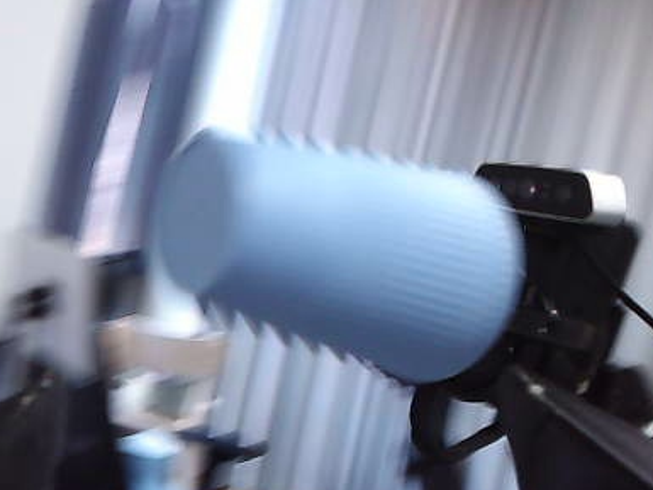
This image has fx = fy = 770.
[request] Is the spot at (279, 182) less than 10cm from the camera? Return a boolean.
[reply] false
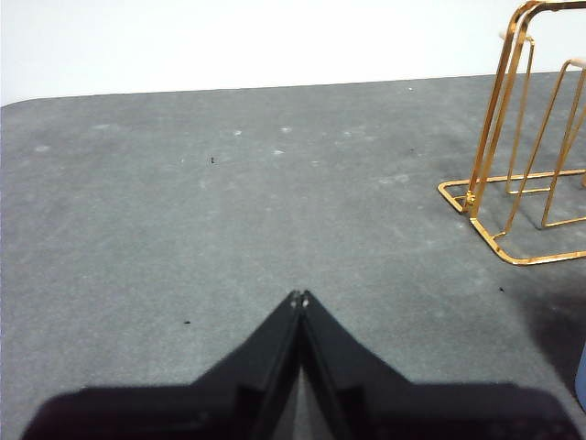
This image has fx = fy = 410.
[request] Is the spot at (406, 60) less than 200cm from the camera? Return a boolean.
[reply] true
